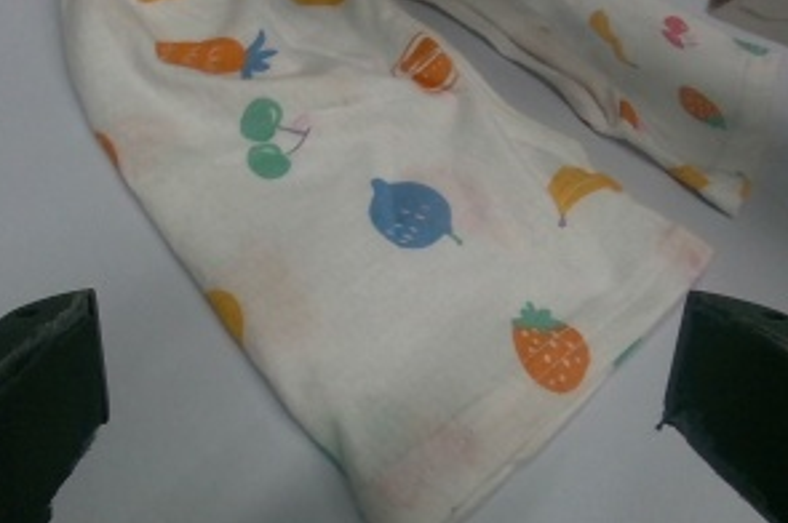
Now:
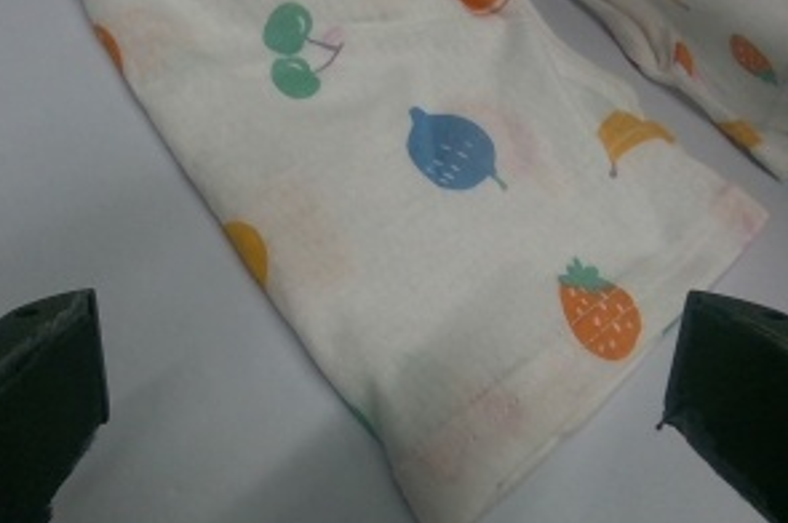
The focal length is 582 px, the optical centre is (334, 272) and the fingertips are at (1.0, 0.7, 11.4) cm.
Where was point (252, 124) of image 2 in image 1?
[230, 204]
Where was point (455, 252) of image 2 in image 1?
[414, 303]
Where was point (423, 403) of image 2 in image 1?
[383, 439]
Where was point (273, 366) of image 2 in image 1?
[250, 413]
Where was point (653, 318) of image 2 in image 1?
[602, 352]
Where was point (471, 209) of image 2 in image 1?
[429, 265]
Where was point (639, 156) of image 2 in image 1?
[588, 205]
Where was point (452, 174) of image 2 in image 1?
[411, 235]
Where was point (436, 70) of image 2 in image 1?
[395, 144]
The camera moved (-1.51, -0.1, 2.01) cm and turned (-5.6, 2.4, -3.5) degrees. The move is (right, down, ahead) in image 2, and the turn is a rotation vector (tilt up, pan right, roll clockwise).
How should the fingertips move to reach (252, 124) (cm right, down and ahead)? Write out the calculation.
Match in image 1: (230, 204)
Lens distortion: small
Without the rotation = (230, 204) rotated by (5.6, -2.4, 3.5) degrees = (209, 137)
Disparity in x = 209 − 252 = -43 px
Pixels from centre = 209 − 334 = -125 px
Depth = (focal length × move right − pixels from centre × move ahead) ÷ disparity = (582 × (-1.51) − (-125) × 2.01) ÷ (-43) = (-878.82 − (-251.25)) ÷ (-43) = -627.57 ÷ (-43) = 14.6 cm
Right of the camera = (x − centre x) × depth ÷ focal length = (252 − 334) × 14.6 ÷ 582 = -2.1 cm
Down from the camera = (y − centre y) × depth ÷ focal length = (124 − 272) × 14.6 ÷ 582 = -3.7 cm
From the fingertips = (right, down, depth) − fingertips = (-2.1, -3.7, 14.6) − (1.0, 0.7, 11.4) = (-3.1, -4.4, 3.2) cm
Between the fingers? no
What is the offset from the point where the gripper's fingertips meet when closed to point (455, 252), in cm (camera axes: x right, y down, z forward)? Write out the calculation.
Match in image 1: (414, 303)
Lens distortion: small
Without the rotation = (414, 303) rotated by (5.6, -2.4, 3.5) degrees = (389, 250)
Disparity in x = 389 − 455 = -66 px
Pixels from centre = 389 − 334 = 55 px
Depth = (focal length × move right − pixels from centre × move ahead) ÷ disparity = (582 × (-1.51) − 55 × 2.01) ÷ (-66) = (-878.82 − 110.55) ÷ (-66) = -989.37 ÷ (-66) = 15.0 cm
Right of the camera = (x − centre x) × depth ÷ focal length = (455 − 334) × 15.0 ÷ 582 = 3.1 cm
Down from the camera = (y − centre y) × depth ÷ focal length = (252 − 272) × 15.0 ÷ 582 = -0.5 cm
From the fingertips = (right, down, depth) − fingertips = (3.1, -0.5, 15.0) − (1.0, 0.7, 11.4) = (2.1, -1.2, 3.6) cm
Between the fingers? no
